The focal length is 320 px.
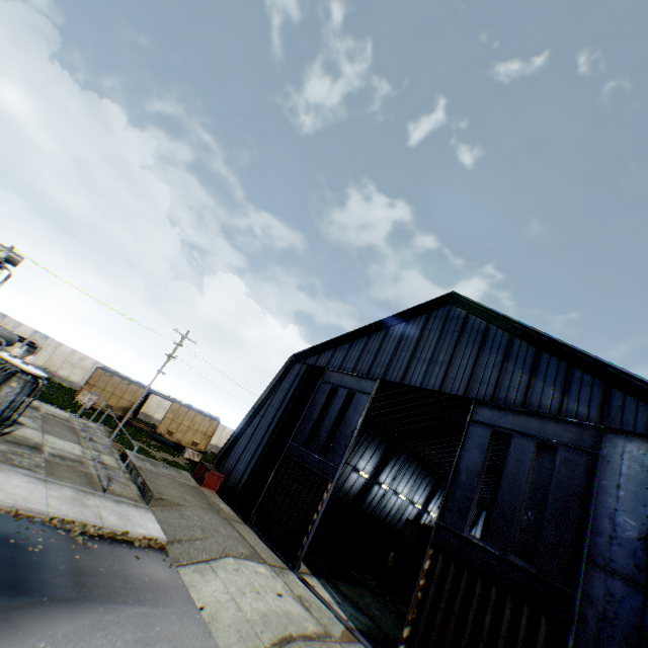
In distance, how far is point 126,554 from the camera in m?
11.1

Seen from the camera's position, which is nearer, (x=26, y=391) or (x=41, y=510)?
(x=41, y=510)

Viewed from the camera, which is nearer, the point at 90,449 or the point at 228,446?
the point at 90,449

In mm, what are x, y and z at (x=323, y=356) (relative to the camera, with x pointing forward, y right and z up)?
(24047, -38, -2442)

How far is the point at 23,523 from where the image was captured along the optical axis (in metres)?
9.88

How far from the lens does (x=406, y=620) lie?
1194 centimetres

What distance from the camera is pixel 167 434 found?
31750mm

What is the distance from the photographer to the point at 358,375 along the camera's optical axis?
67.1ft

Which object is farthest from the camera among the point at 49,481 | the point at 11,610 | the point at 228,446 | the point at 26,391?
the point at 228,446

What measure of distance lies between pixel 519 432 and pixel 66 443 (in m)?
22.6

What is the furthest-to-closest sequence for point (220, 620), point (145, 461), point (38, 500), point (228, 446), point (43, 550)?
point (228, 446) → point (145, 461) → point (38, 500) → point (220, 620) → point (43, 550)

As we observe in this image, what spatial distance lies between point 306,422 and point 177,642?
42.2 feet

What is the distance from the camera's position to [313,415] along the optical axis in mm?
20938

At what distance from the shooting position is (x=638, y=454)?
35.7 ft

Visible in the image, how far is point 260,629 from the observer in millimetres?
10195

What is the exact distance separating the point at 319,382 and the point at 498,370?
1119 centimetres

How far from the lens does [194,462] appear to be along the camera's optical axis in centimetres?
3169

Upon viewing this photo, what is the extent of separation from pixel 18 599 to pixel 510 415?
16.4 meters

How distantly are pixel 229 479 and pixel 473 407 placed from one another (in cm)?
1695

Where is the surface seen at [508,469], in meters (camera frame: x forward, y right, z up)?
(12.74, 7.27, -5.71)

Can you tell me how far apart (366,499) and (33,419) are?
30.5 meters

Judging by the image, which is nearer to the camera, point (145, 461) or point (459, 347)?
point (459, 347)

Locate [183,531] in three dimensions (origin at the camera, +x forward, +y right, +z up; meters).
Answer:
(14.29, -6.18, -9.13)
